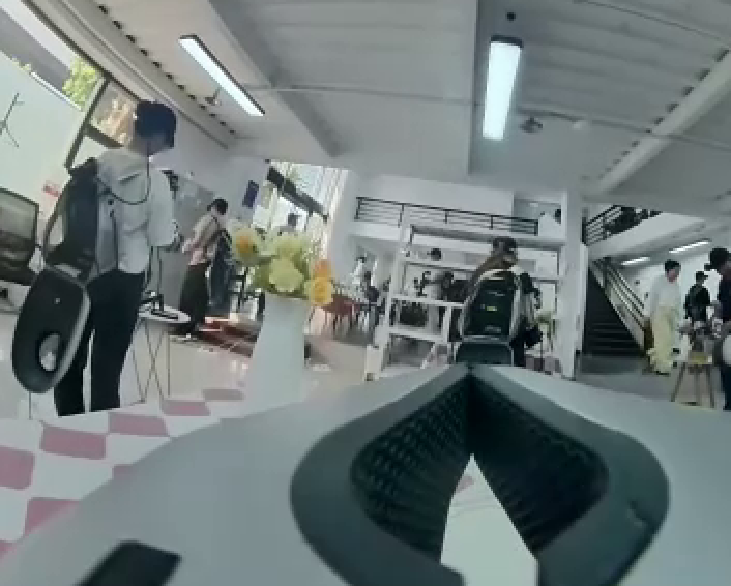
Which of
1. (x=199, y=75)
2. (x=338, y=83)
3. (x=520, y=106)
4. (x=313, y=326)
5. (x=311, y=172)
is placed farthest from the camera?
(x=313, y=326)

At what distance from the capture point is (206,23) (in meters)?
2.30

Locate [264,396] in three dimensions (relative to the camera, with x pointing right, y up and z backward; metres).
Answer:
(-0.160, -0.162, -0.523)

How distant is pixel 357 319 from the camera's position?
5790 millimetres

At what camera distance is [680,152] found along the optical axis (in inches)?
79.12

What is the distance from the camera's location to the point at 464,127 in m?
2.71

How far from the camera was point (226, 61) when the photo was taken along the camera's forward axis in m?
2.85

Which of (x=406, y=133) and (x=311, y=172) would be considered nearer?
(x=406, y=133)

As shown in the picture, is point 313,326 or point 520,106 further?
point 313,326

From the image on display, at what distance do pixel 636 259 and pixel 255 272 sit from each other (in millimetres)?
6078

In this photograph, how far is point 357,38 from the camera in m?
2.07

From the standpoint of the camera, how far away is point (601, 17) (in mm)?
1066

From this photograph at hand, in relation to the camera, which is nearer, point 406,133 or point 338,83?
point 338,83

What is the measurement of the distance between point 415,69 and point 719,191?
4618mm

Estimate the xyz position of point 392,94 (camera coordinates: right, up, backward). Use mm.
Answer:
(156, 1884, -2646)

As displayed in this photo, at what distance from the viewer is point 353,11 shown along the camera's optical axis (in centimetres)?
178.6

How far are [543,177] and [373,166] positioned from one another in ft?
7.81

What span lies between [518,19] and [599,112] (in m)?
1.36

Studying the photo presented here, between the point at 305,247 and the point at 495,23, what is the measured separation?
2180 millimetres

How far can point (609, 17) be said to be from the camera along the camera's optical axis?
103.4 centimetres

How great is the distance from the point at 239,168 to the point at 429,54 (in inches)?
155.49

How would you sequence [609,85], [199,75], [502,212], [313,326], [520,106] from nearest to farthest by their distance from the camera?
[609,85] → [520,106] → [199,75] → [502,212] → [313,326]

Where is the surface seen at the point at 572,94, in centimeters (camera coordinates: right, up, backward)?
(170.8, 167.3, -189.5)
